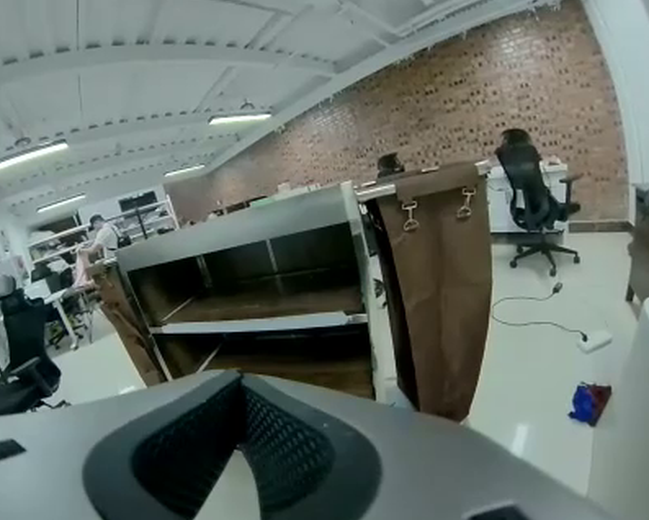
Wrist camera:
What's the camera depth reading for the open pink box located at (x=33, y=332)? I'd need a view that shows the open pink box, and this one doesn't.
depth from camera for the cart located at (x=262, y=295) Approximately 0.85 m
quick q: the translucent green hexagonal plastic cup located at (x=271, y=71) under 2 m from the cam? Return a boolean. No translucent green hexagonal plastic cup in view, so I can't say.
